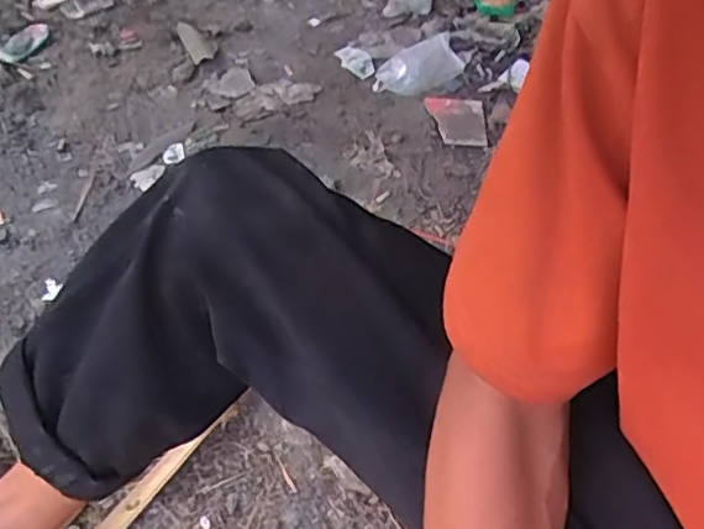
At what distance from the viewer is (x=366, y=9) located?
149.0cm

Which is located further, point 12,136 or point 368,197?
point 12,136

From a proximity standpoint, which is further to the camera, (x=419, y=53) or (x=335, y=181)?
(x=419, y=53)

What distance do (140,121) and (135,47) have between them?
291mm

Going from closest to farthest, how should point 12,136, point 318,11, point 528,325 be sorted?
1. point 528,325
2. point 12,136
3. point 318,11

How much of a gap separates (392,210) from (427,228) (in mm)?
61

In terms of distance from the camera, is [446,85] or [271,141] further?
[446,85]

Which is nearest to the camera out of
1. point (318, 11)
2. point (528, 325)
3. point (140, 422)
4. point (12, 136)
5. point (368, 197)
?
point (528, 325)

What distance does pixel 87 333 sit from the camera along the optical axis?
0.501m

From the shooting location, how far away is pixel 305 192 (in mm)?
447

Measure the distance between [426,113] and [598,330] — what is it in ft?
3.183

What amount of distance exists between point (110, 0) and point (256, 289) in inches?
51.81

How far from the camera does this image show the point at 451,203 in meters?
1.066

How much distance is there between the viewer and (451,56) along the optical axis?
1321mm

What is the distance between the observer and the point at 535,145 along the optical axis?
0.272 m

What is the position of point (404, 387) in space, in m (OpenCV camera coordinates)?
(0.033, 0.077, 0.440)

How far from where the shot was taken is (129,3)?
152.4cm

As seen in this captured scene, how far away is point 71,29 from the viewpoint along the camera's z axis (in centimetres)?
148.2

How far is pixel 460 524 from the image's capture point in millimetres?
335

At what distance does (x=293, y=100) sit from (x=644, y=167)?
3.499ft

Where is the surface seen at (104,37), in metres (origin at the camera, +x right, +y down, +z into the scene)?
(-0.507, -0.464, 1.429)

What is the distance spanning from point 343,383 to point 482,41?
110.4 cm

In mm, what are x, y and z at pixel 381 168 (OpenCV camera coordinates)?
(46, -152, 1105)
